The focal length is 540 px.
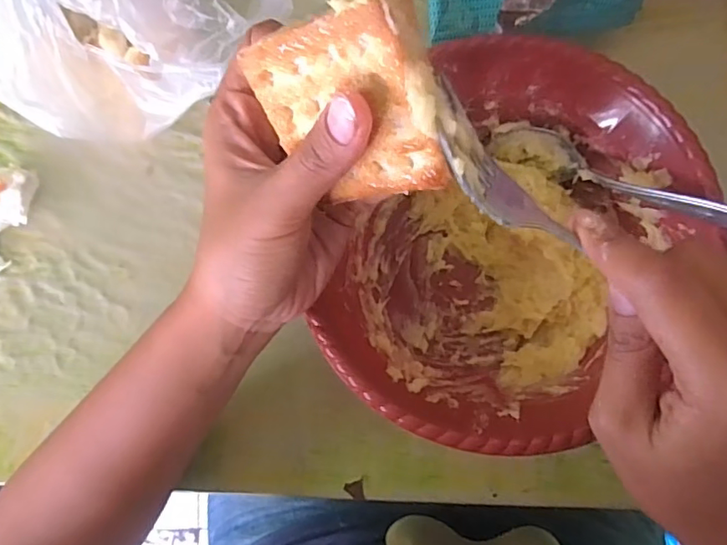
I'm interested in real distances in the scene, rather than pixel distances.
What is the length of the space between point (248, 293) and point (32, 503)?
0.547 ft

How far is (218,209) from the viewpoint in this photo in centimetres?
22.4

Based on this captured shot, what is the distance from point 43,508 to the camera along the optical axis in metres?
0.268

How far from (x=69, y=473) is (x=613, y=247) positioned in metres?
0.269

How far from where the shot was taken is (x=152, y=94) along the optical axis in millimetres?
295

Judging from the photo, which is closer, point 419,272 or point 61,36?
point 61,36

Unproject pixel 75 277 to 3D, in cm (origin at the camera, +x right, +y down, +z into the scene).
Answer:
(-18.9, 0.4, 36.1)

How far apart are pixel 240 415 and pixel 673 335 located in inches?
9.94

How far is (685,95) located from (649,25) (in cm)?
5.3

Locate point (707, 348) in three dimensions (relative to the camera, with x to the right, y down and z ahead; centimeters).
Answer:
(10.7, 2.4, 16.7)

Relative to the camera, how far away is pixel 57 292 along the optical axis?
1.180ft

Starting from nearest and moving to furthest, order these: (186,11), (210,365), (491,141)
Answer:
(210,365) → (186,11) → (491,141)

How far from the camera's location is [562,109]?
1.039ft

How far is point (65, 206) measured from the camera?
37.1 cm

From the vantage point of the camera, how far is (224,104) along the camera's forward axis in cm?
22.9

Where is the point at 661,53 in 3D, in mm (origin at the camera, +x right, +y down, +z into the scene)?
(198, -145, 369)

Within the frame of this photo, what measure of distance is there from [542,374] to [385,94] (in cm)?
20.4

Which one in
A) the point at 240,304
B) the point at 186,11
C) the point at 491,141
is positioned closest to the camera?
the point at 240,304

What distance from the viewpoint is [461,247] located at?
13.53 inches

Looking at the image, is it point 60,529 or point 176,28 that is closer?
point 60,529

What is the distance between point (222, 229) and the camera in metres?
0.222

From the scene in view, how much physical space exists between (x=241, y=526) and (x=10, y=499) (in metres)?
0.266
